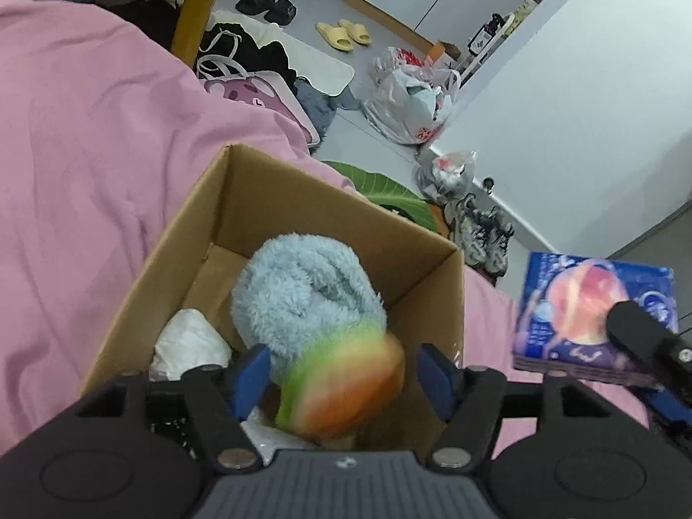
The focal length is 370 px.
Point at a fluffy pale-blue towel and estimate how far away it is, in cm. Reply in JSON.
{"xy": [301, 287], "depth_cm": 18.9}
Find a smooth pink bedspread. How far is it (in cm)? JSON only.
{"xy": [85, 134], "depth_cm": 23.0}
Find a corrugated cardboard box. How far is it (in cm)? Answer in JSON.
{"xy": [250, 198], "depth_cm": 21.7}
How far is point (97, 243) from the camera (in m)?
0.207
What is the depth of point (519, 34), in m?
0.929
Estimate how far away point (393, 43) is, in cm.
179.2
